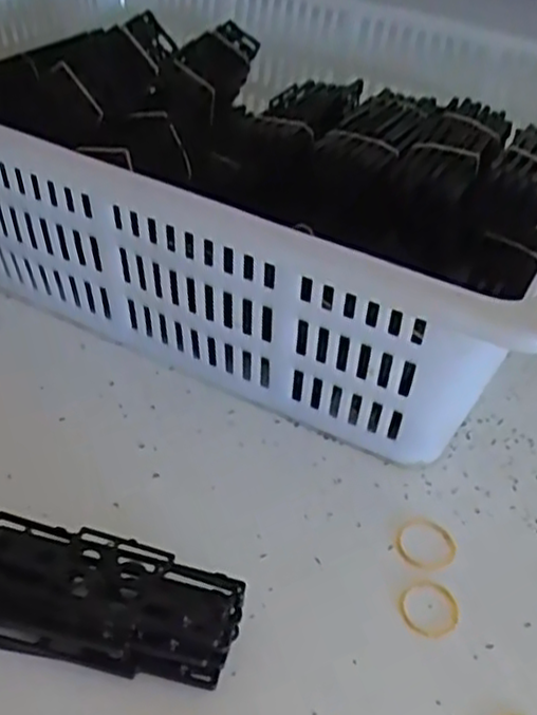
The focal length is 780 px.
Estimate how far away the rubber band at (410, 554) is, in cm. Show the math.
Opposite edges: (394, 545), (456, 545)
Real size ≈ 3.3 cm
Size in the image = 456 - 394 = 62 px
Distance from the camera = focal length · real size / size in the image = 780 · 3.3 / 62 = 41.5 cm
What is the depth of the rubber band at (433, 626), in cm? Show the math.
Opposite edges: (397, 608), (459, 608)
Real size ≈ 3.0 cm
Size in the image = 459 - 397 = 62 px
Distance from the camera = focal length · real size / size in the image = 780 · 3.0 / 62 = 37.7 cm
